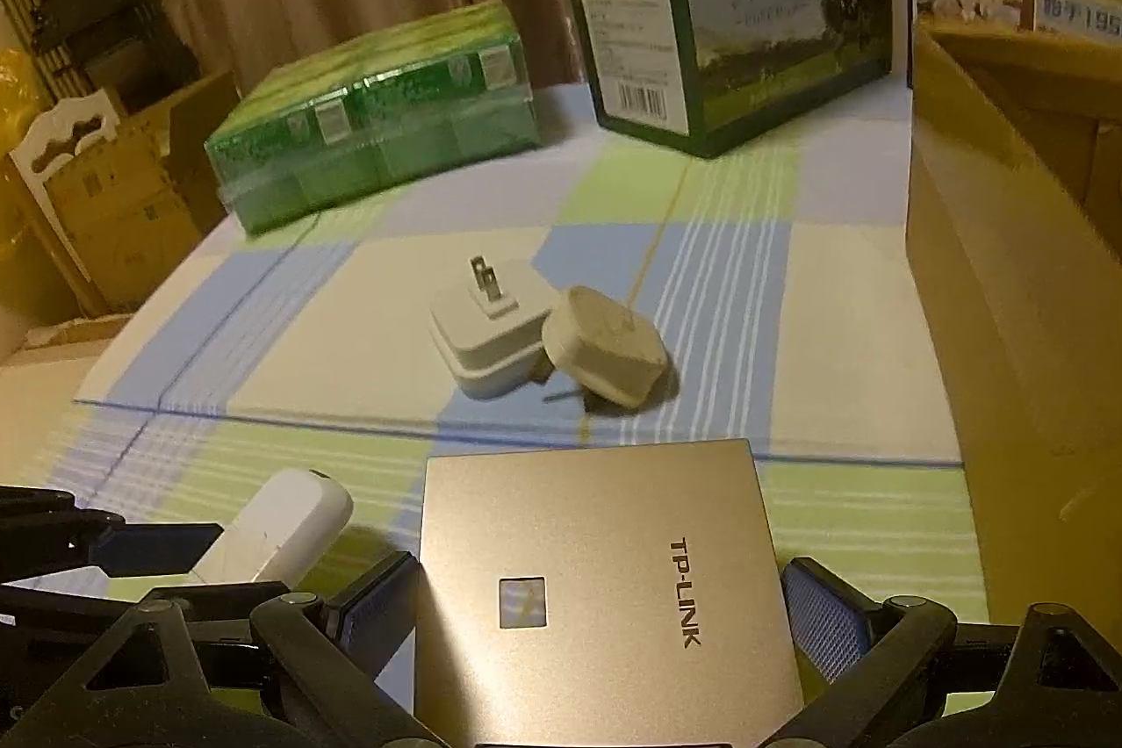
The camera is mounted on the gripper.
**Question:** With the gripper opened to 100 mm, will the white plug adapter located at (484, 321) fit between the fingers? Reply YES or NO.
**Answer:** YES

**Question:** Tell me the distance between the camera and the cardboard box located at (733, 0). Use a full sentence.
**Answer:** The camera sees the cardboard box located at (733, 0) at a depth of 369 mm.

